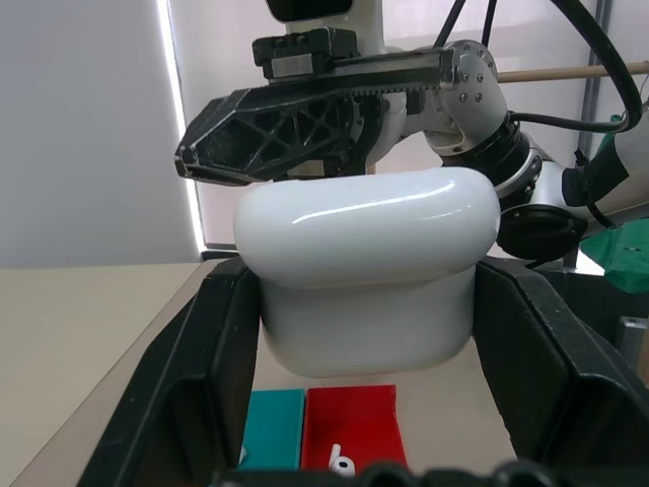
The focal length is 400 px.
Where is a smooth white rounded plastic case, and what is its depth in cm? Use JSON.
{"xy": [363, 261], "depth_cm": 7.7}
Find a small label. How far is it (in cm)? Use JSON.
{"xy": [294, 65], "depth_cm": 13.8}
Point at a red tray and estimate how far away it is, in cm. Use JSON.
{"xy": [332, 410], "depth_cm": 31.9}
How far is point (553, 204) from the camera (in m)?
0.302
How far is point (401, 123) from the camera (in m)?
0.176
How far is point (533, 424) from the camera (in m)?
0.067
